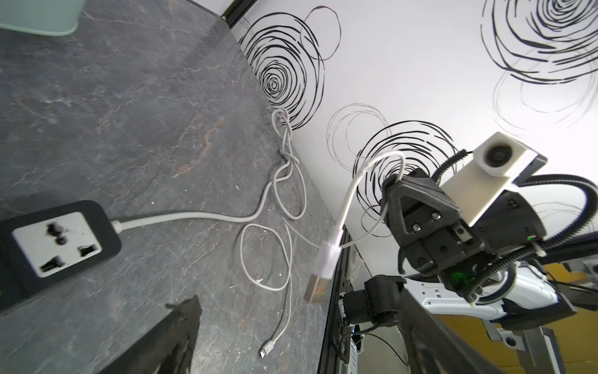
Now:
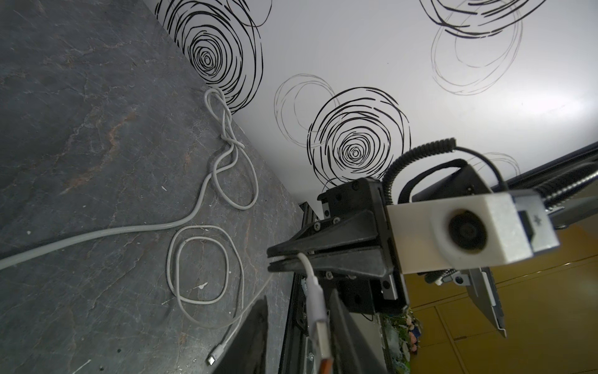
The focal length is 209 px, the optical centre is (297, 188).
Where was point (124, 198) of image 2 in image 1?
[211, 189]
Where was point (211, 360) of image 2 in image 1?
[263, 353]
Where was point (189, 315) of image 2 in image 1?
[248, 305]
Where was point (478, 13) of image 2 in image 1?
[549, 61]
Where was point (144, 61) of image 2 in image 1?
[231, 81]
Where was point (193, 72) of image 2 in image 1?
[262, 93]
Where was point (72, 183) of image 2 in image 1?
[180, 170]
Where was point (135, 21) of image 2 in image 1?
[227, 50]
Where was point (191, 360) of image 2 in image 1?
[247, 347]
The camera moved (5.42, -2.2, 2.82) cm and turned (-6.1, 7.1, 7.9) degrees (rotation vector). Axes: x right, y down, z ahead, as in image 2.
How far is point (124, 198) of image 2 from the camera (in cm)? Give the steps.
In image 1: (211, 189)
Lens distortion: small
With the camera's turn undone = (211, 189) rotated by (6.1, -7.1, -7.9) degrees = (178, 181)
Disparity in x = 178 - 124 = 54 px
Pixels from centre = 178 - 297 = -119 px
Depth = (focal length * move right - pixels from centre * move ahead) / disparity = (209 * 5.42 - (-119) * 2.82) / 54 = (1132.78 - (-335.58)) / 54 = 1468.36 / 54 = 27.2 cm
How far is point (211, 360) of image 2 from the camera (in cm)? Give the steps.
In image 1: (263, 353)
Lens distortion: small, but non-square pixels can throw off triangulation
Estimated depth: about 26.6 cm
